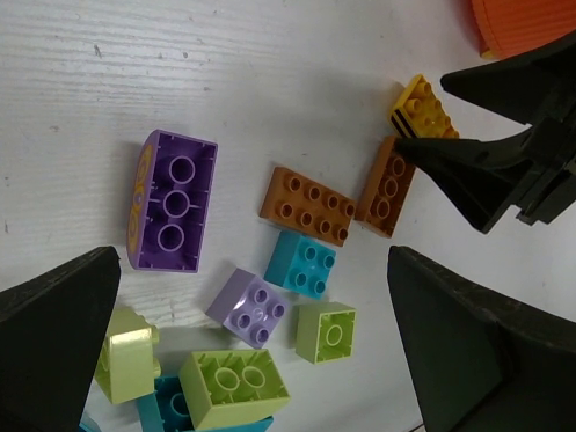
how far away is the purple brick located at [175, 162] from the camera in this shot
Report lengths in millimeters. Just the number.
217
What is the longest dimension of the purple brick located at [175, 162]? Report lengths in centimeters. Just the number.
6.3
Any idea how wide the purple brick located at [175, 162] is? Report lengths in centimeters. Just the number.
3.4
